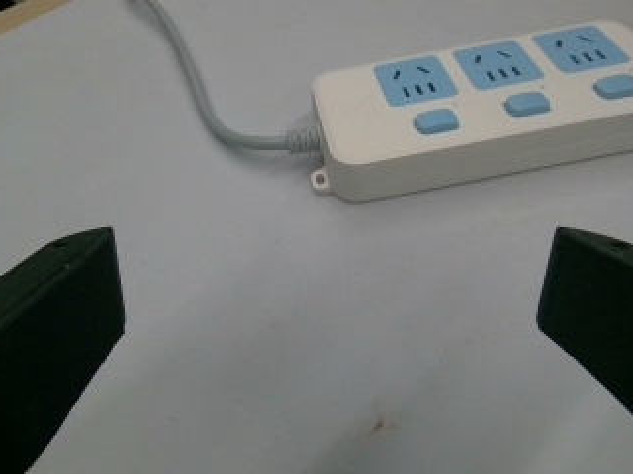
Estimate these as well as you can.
What depth would a depth sensor at the camera report for the surface at [479, 176]?
A: 0.29 m B: 0.21 m
Answer:
B: 0.21 m
In the actual world, the surface at [604, 326] is how far from the surface at [147, 394]?
A: 0.16 m B: 0.33 m
Answer:
A: 0.16 m
Need depth of the surface at [347, 145] from the camera.
A: 0.20 m B: 0.09 m C: 0.43 m
Answer:
A: 0.20 m
